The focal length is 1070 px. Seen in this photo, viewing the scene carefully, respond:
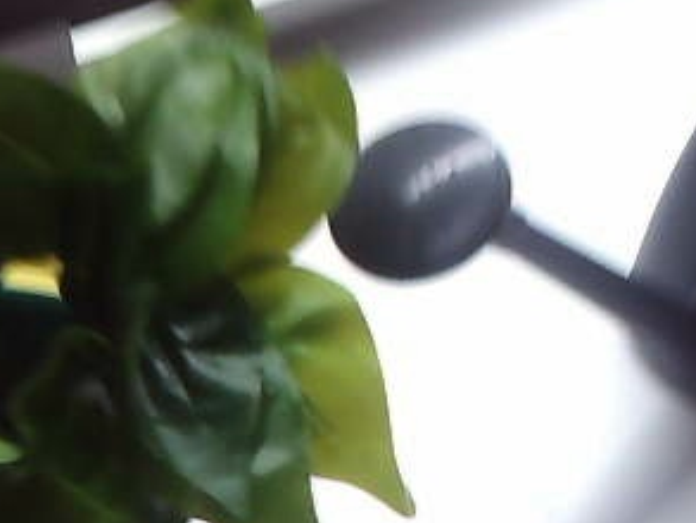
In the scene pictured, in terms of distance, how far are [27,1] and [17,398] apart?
49.6cm

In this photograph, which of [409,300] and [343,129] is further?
[409,300]

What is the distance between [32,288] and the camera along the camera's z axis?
276 millimetres

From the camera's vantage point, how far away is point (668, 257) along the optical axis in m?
0.48

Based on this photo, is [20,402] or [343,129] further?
[343,129]

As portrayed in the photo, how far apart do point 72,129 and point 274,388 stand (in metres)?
0.08

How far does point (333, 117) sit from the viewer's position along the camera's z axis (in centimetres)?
27.4

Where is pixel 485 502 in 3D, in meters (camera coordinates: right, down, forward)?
(0.061, 0.107, 0.480)

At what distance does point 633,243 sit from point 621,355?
0.266ft

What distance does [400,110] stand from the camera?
2.234 feet

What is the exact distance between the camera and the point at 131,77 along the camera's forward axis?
27.8 centimetres

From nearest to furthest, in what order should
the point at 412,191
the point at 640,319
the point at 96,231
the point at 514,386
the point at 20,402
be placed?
the point at 20,402
the point at 96,231
the point at 412,191
the point at 640,319
the point at 514,386

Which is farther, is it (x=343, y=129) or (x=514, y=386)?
(x=514, y=386)

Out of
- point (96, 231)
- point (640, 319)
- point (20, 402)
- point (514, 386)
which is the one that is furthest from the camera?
point (514, 386)

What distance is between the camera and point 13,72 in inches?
10.37

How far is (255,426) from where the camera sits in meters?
0.25

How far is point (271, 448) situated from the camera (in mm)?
248

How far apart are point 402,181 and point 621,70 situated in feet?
1.44

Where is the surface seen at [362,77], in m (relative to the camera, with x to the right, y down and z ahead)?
(0.009, -0.121, 0.707)

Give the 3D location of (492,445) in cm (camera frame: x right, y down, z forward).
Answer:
(6.7, 8.5, 50.1)

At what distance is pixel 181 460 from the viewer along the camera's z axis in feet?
0.79

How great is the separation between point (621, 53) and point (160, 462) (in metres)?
0.56

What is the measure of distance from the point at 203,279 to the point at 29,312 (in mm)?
45
